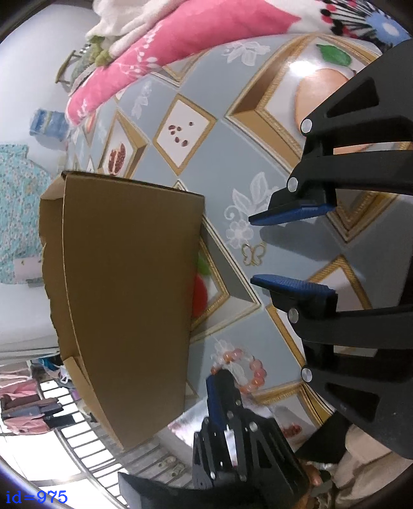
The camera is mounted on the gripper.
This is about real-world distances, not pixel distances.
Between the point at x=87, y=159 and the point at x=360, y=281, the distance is 41 centimeters.
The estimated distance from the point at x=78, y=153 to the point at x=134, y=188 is 38 centimeters.
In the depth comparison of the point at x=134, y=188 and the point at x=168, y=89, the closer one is the point at x=134, y=188.
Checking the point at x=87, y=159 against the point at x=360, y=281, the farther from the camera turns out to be the point at x=87, y=159.
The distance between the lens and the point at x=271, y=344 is 12 centimeters.
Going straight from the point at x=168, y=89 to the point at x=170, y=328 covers 21 centimeters.
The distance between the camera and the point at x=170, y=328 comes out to 13 centimeters.
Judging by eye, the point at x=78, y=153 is 32 centimeters from the camera.
